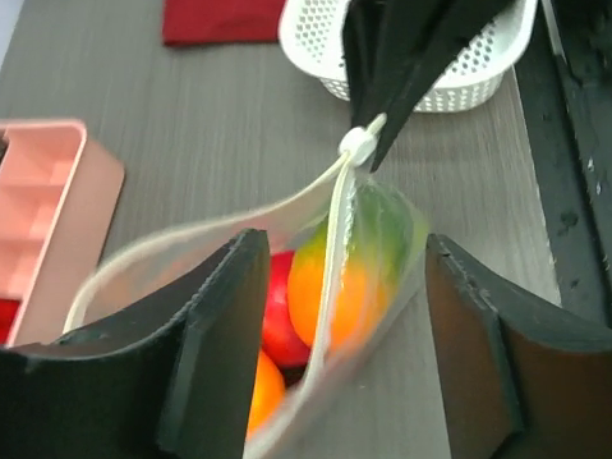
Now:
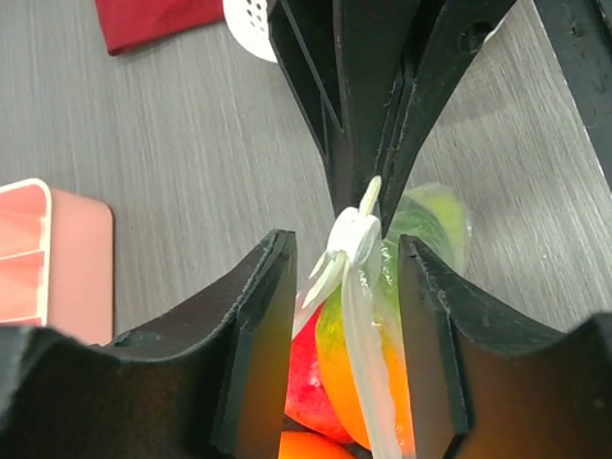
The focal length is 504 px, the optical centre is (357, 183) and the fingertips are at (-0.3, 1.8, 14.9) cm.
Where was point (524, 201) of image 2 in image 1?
[479, 233]
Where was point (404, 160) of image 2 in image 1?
[402, 113]
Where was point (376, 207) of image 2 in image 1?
[377, 134]
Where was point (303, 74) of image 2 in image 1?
[354, 51]
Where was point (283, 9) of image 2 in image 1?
[354, 12]
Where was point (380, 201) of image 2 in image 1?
[381, 132]
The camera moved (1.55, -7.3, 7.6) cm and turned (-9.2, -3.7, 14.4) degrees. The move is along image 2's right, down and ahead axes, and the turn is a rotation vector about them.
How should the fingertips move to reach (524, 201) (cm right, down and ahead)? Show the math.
Match in image 1: (479, 233)
Lens distortion: small
With the camera's turn undone = (479, 233) rotated by (9.2, 3.7, -14.4) degrees = (513, 116)
Shift in y = 116 - 201 = -85 px
Pixels from centre = 116 - 183 = -67 px
Depth = (focal length · move down - pixels from centre · move ahead) / shift = (504 · (-7.3) - (-67) · 7.6) / (-85) = (-3679.2 - (-509.2)) / (-85) = -3170 / (-85) = 37.3 cm
Right of the camera = (x - centre x) · depth / focal length = (524 - 357) · 37.3 / 504 = 12.4 cm
Down from the camera = (y - centre y) · depth / focal length = (201 - 183) · 37.3 / 504 = 1.3 cm
Offset = (right, down, depth) - fingertips = (12.4, 1.3, 37.3) - (-0.3, 1.8, 14.9) = (12.7, -0.5, 22.4) cm
Between the fingers? no
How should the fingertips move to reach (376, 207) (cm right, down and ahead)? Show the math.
Match in image 1: (377, 134)
Lens distortion: small
With the camera's turn undone = (377, 134) rotated by (9.2, 3.7, -14.4) degrees = (387, 43)
Shift in y = 43 - 207 = -164 px
Pixels from centre = 43 - 183 = -140 px
Depth = (focal length · move down - pixels from centre · move ahead) / shift = (504 · (-7.3) - (-140) · 7.6) / (-164) = (-3679.2 - (-1064)) / (-164) = -2615.2 / (-164) = 15.9 cm
Right of the camera = (x - centre x) · depth / focal length = (376 - 357) · 15.9 / 504 = 0.6 cm
Down from the camera = (y - centre y) · depth / focal length = (207 - 183) · 15.9 / 504 = 0.8 cm
Offset = (right, down, depth) - fingertips = (0.6, 0.8, 15.9) - (-0.3, 1.8, 14.9) = (0.9, -1.0, 1.0) cm
Between the fingers? maybe
